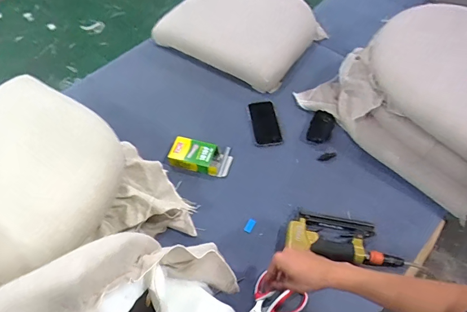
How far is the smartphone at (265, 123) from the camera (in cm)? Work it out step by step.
Opposite edges: (260, 101), (269, 146)
True size across the view: about 12.6 cm
Apparent size = sqrt((269 - 260)^2 + (146 - 101)^2) = 46 px
Focal length: about 350 px
Depth = focal length * true size / apparent size = 350 * 12.6 / 46 = 95.9 cm
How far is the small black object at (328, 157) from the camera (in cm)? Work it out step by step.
Opposite edges: (318, 160), (335, 152)
True size across the view: about 5.1 cm
Apparent size = sqrt((335 - 318)^2 + (160 - 152)^2) = 19 px
Depth = focal length * true size / apparent size = 350 * 5.1 / 19 = 93.9 cm
